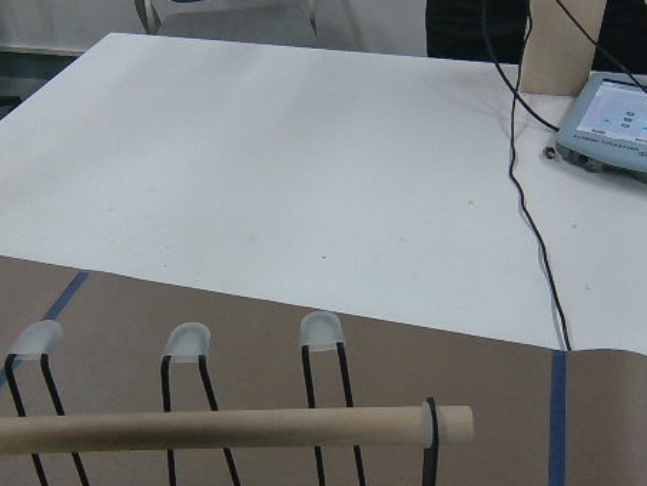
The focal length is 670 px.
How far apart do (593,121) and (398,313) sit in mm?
421

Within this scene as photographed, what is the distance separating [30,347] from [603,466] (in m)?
0.345

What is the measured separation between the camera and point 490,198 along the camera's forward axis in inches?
32.14

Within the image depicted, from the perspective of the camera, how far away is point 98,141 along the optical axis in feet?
3.151

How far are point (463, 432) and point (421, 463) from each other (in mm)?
200

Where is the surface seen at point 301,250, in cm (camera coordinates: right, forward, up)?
(-2.5, 75.5, -0.8)

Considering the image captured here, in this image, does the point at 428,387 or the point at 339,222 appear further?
the point at 339,222

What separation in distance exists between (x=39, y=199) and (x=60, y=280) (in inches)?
12.33

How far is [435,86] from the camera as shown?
3.436 feet

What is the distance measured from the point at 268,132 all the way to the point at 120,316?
0.478 m

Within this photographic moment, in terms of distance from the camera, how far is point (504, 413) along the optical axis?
0.451 m

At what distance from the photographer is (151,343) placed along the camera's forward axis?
51.7cm

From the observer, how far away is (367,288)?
2.297 ft

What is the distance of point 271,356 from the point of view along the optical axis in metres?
0.501

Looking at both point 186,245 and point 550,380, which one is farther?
point 186,245

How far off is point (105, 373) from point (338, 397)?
0.177 metres

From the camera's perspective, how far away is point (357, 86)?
1.058m

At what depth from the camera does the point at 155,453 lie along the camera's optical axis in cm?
43.9

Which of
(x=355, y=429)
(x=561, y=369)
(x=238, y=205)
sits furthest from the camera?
(x=238, y=205)

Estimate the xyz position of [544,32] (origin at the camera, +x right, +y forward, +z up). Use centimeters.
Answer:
(31.2, 95.4, 29.6)

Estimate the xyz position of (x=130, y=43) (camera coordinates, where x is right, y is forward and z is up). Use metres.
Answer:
(-0.345, 1.222, 0.356)

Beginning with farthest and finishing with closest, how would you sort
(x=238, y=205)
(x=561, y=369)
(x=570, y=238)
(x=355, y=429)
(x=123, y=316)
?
(x=238, y=205) → (x=570, y=238) → (x=123, y=316) → (x=561, y=369) → (x=355, y=429)

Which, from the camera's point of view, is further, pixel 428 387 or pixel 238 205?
pixel 238 205
